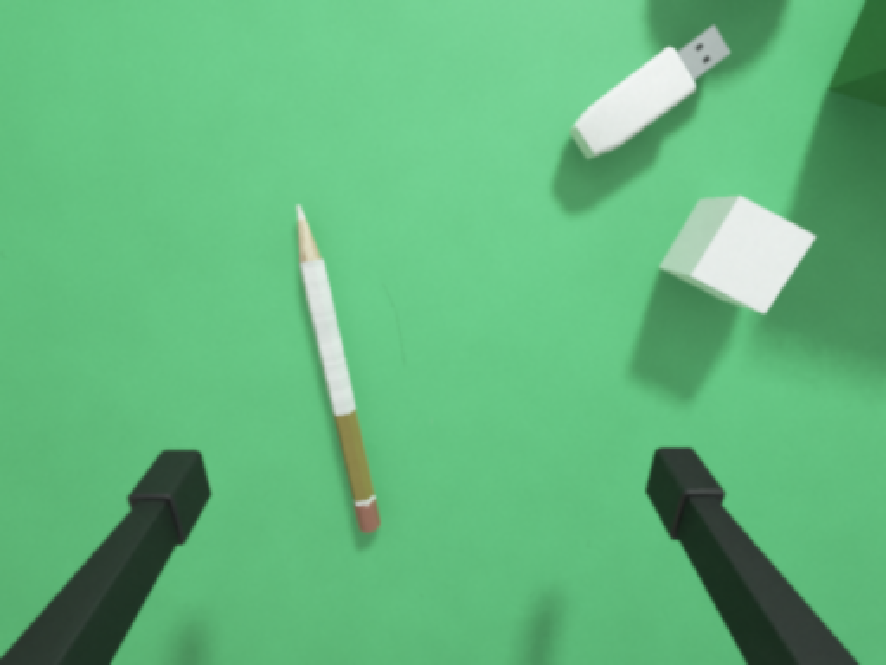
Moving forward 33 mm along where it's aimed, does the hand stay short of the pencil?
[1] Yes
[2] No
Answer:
1
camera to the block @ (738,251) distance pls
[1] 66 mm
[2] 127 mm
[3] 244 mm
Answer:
2
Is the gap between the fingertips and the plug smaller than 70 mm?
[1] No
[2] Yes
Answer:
1
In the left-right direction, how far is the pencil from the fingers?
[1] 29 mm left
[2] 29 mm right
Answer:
1
